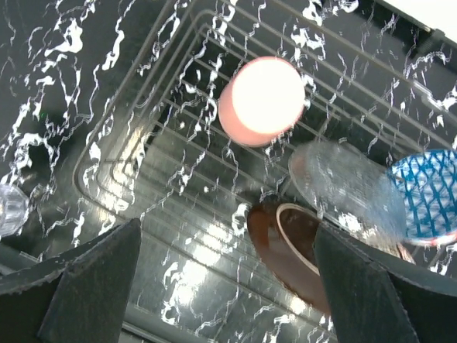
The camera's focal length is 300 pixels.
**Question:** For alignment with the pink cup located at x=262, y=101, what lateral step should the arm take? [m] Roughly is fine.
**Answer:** Right by 0.03 m

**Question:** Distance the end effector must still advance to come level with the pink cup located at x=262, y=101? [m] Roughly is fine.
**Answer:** 0.13 m

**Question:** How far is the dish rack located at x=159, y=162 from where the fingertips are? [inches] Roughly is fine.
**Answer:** 11 in

